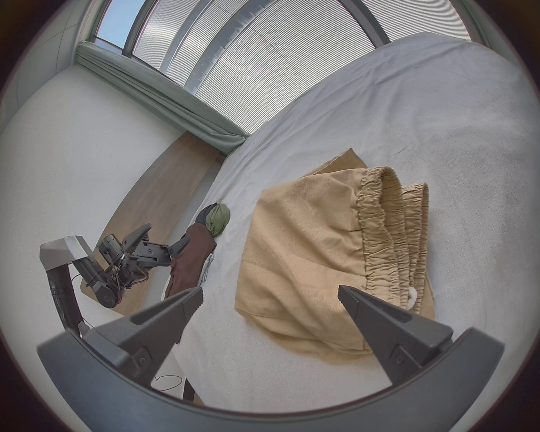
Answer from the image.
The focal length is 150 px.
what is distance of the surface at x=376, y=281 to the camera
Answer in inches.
4.2 in.

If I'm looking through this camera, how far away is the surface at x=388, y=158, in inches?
6.3 in.

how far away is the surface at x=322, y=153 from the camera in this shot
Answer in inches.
11.1 in.

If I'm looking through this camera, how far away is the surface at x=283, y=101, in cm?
97.4 cm.

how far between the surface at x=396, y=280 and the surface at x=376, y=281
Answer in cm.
1.9 cm.

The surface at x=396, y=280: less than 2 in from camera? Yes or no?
No.

